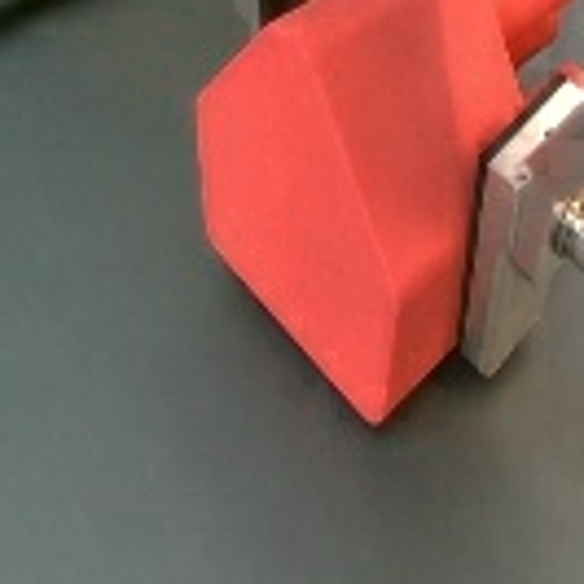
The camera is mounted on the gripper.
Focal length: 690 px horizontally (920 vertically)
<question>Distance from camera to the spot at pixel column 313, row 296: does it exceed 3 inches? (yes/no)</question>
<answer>yes</answer>
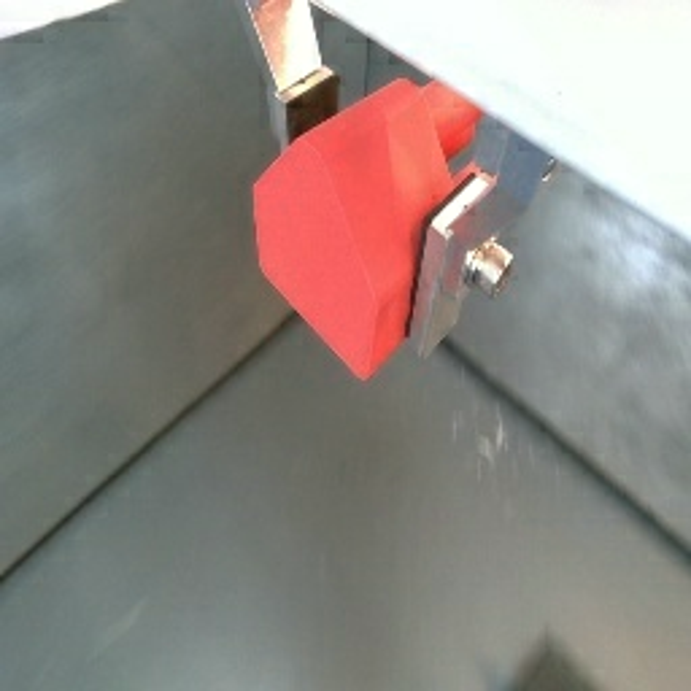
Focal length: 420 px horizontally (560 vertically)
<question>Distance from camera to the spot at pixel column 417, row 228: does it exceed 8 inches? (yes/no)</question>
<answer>no</answer>
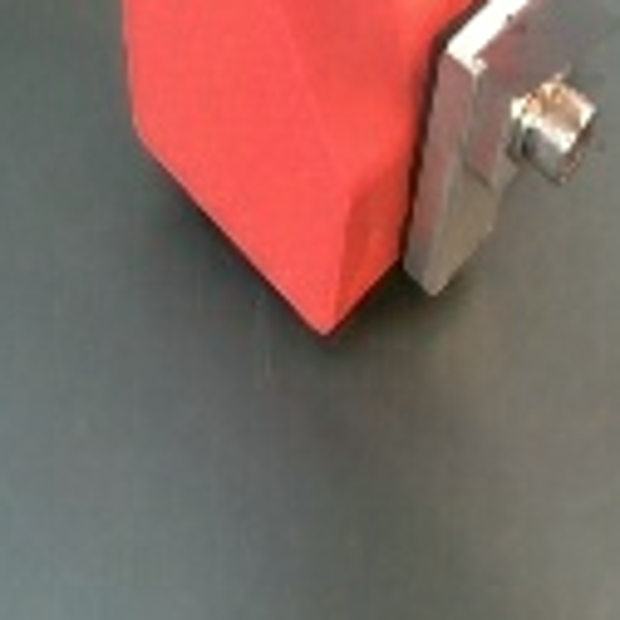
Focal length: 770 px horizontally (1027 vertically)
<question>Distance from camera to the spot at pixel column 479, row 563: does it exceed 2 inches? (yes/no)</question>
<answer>yes</answer>
